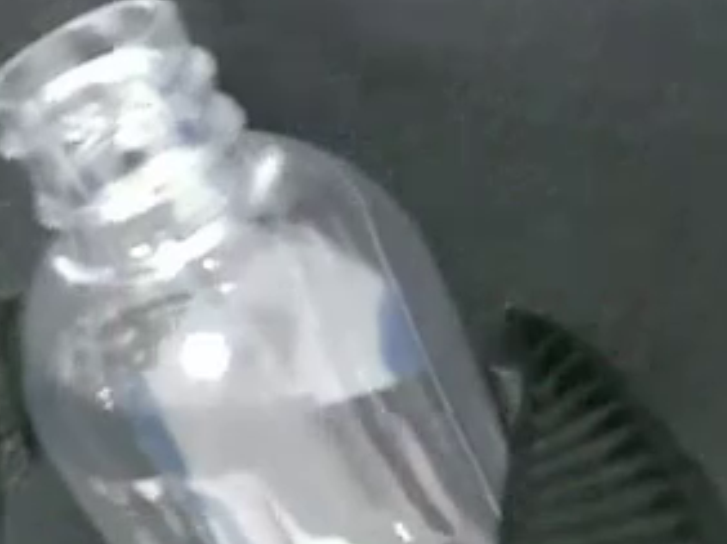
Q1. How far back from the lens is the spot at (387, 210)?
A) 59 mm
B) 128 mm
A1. B

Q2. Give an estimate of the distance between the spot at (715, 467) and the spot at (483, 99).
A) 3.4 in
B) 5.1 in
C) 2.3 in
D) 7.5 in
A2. C

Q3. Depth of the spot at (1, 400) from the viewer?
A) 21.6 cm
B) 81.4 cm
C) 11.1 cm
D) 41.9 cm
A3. C

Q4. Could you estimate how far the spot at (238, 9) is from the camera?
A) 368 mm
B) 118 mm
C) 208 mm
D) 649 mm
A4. B

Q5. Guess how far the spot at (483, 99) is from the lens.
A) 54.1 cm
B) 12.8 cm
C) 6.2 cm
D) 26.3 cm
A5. B

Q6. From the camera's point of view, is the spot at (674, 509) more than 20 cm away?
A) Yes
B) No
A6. B

